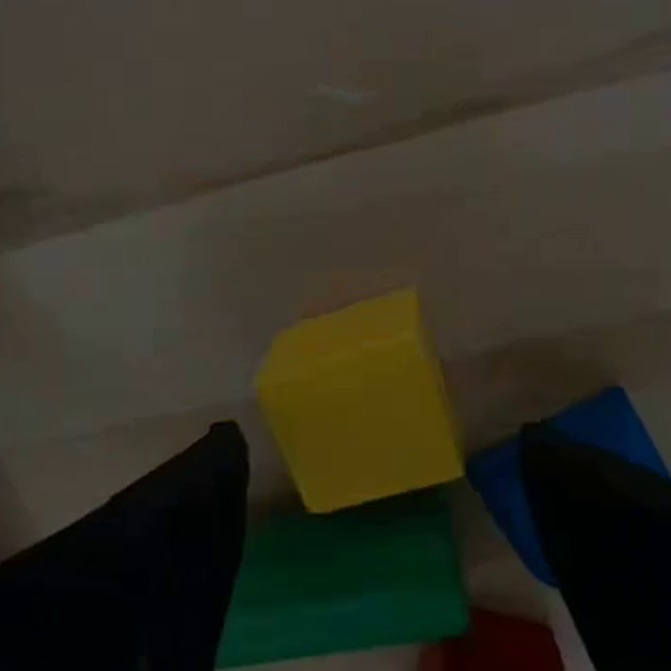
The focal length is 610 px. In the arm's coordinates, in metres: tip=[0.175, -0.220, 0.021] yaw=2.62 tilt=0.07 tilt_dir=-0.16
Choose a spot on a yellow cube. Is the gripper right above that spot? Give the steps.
Yellow cube: pixel (351, 381)
Going straight down, the gripper lands at: (392, 447)
Gap right in the image ~ -0.007 m
Gap up in the image ~ 0.014 m
Image right, in the arm's axes = (cos(yaw), sin(yaw)) = (cos(2.62), sin(2.62)) = (-0.867, 0.498)
Image up, in the arm's axes = (-sin(yaw), cos(yaw)) = (-0.498, -0.867)
Move = gap right * image right + gap up * image up = -0.007 * (-0.867, 0.498) + 0.014 * (-0.498, -0.867) = (-0.001, -0.016) m
Goal = tip + move = (0.175, -0.220) + (-0.001, -0.016) = (0.174, -0.236) m
Length of the move = sqrt((-0.001)**2 + (-0.016)**2) = 0.016 m
Lined up (within 0.02 m)? 0.016 < 0.02, so yes
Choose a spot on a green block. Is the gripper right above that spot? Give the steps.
Green block: pixel (351, 586)
Going straight down, the gripper lands at: (392, 447)
Gap right in the image ~ -0.007 m
Gap up in the image ~ -0.032 m
Image right, in the arm's axes = (cos(yaw), sin(yaw)) = (cos(2.62), sin(2.62)) = (-0.867, 0.498)
Image up, in the arm's axes = (-sin(yaw), cos(yaw)) = (-0.498, -0.867)
Move = gap right * image right + gap up * image up = -0.007 * (-0.867, 0.498) + (-0.032) * (-0.498, -0.867) = (0.022, 0.024) m
Goal = tip + move = (0.175, -0.220) + (0.022, 0.024) = (0.197, -0.196) m
Length of the move = sqrt(0.022**2 + 0.024**2) = 0.033 m
Lined up (within 0.02 m)? 0.033 >= 0.02, so no
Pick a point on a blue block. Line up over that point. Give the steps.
Blue block: pixel (599, 422)
Going straight down, the gripper lands at: (392, 447)
Gap right in the image ~ 0.041 m
Gap up in the image ~ -0.002 m
Image right, in the arm's axes = (cos(yaw), sin(yaw)) = (cos(2.62), sin(2.62)) = (-0.867, 0.498)
Image up, in the arm's axes = (-sin(yaw), cos(yaw)) = (-0.498, -0.867)
Move = gap right * image right + gap up * image up = 0.041 * (-0.867, 0.498) + (-0.002) * (-0.498, -0.867) = (-0.035, 0.022) m
Goal = tip + move = (0.175, -0.220) + (-0.035, 0.022) = (0.140, -0.198) m
Length of the move = sqrt((-0.035)**2 + 0.022**2) = 0.041 m
Lined up already (within 0.02 m)? 0.041 >= 0.02, so no
